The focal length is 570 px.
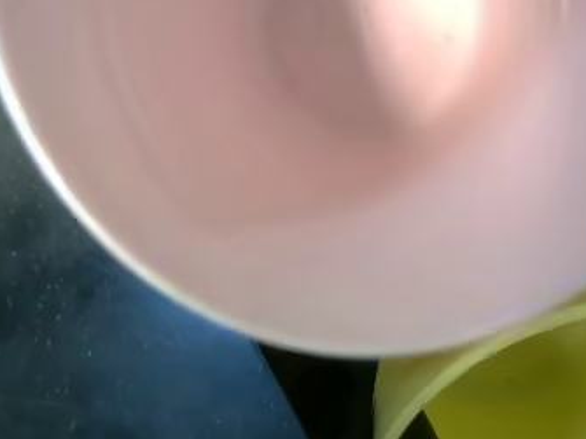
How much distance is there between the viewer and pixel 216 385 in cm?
17.1

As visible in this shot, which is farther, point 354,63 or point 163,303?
point 163,303

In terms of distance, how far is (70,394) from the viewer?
0.176 metres

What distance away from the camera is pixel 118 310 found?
16.5 centimetres

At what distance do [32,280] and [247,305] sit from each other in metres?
0.117

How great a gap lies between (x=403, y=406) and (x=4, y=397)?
0.146 m

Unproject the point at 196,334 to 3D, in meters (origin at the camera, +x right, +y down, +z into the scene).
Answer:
(-0.027, 0.034, 0.166)

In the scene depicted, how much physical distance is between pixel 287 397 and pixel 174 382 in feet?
0.113

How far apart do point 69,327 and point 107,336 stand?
0.43 inches

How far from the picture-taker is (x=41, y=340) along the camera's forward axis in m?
0.170

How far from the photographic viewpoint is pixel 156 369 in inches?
6.73

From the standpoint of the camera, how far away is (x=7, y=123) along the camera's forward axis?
5.86 inches

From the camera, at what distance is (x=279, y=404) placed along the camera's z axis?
0.564ft

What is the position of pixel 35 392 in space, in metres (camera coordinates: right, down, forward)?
(-0.078, 0.053, 0.176)

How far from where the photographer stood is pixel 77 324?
16.7 cm
